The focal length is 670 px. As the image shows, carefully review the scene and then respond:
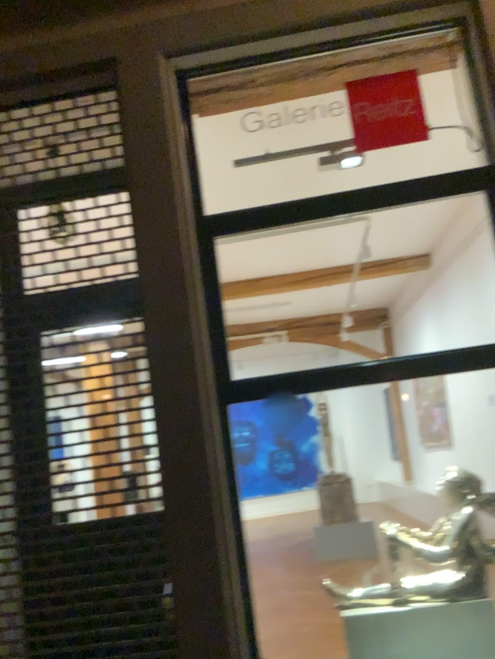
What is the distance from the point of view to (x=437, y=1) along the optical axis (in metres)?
3.22

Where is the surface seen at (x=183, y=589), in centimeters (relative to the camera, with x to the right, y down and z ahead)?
(-28, 112, 284)

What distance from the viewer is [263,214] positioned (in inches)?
130

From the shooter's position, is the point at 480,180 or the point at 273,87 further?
the point at 273,87

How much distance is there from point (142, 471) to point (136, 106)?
1.79 meters

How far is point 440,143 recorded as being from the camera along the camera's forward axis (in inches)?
129

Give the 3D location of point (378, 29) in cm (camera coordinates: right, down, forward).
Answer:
(63, -146, 326)

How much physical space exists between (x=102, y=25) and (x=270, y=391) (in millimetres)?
2013

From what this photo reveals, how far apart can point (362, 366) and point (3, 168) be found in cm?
212

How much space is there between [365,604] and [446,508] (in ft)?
1.96

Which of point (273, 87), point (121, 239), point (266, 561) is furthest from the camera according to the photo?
point (273, 87)

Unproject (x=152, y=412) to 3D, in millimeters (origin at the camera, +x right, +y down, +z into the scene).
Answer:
(-436, 382, 3038)

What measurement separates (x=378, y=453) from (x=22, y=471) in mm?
1700

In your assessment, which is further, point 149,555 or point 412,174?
point 412,174

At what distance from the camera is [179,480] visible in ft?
9.61

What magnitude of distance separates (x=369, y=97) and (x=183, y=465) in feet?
6.67

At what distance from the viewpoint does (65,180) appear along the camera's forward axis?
11.2 ft

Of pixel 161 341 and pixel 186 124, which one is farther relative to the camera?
pixel 186 124

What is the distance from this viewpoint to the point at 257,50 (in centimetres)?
330

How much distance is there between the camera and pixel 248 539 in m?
3.02

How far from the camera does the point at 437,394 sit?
10.0 feet

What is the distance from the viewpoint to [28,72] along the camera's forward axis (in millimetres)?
3393

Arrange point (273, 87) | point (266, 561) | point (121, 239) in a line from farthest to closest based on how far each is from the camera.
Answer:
point (273, 87), point (121, 239), point (266, 561)
